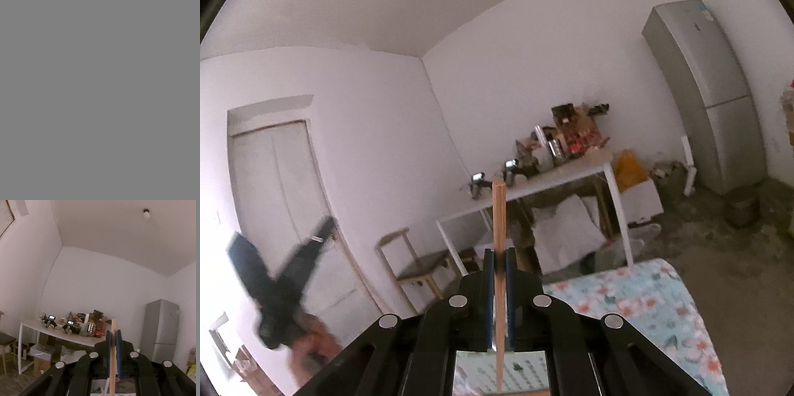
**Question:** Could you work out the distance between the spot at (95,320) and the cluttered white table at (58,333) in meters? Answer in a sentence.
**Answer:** A straight line from the spot at (95,320) to the cluttered white table at (58,333) would be 0.92 meters long.

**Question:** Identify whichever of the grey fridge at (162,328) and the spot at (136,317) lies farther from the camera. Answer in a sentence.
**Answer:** Seen from the camera, of the grey fridge at (162,328) and the spot at (136,317) the further one is the spot at (136,317).

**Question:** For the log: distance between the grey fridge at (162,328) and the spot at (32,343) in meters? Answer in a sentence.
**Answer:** The distance from the grey fridge at (162,328) to the spot at (32,343) is 2.65 meters.

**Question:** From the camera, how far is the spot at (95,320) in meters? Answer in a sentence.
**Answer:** Relative to the camera, the spot at (95,320) sits at a depth of 1.86 meters.

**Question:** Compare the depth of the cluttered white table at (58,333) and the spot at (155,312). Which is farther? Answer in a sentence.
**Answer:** Checking the cluttered white table at (58,333) against the spot at (155,312), the farther from the camera turns out to be the spot at (155,312).

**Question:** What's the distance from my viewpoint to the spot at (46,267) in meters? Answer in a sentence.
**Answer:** Seen from the camera, the spot at (46,267) lies at a depth of 2.25 meters.

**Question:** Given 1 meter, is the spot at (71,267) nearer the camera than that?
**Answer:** No.

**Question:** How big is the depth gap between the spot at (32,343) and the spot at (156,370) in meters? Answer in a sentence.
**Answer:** Taking the spot at (156,370) as the reference, the spot at (32,343) is farther away by 1.76 meters.

